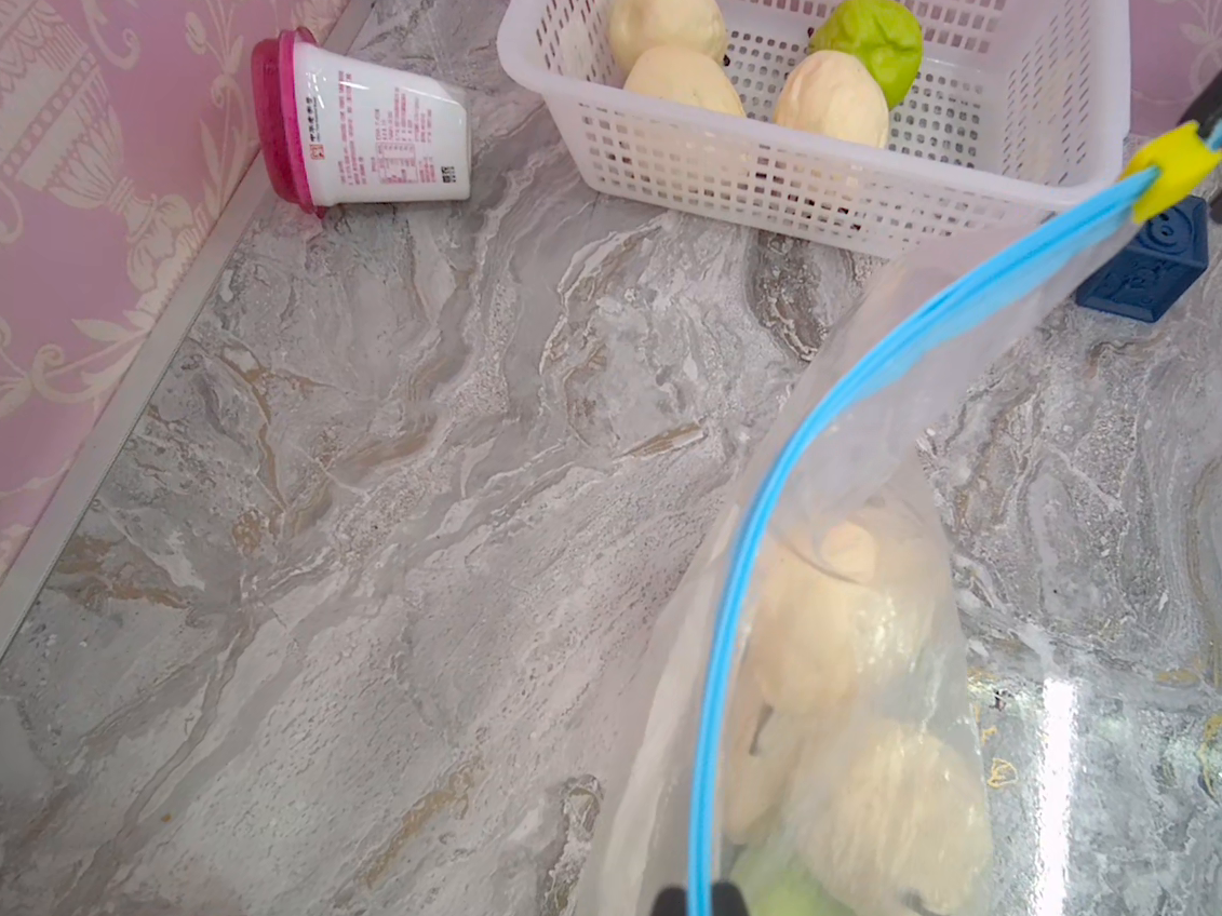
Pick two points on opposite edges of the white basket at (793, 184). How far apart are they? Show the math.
True size ≈ 35.8 cm
Edges: (501, 64), (1130, 64)
Apparent size = 1130 - 501 = 629 px
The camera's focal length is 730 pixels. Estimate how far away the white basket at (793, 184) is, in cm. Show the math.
Depth = focal length · true size / apparent size = 730 · 35.8 / 629 = 41.5 cm
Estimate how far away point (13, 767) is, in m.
0.36
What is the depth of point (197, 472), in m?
0.41
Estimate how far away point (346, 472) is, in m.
0.42
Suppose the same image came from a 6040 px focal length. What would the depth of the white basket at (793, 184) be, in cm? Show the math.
Depth = focal length · true size / apparent size = 6040 · 35.8 / 629 = 343.8 cm
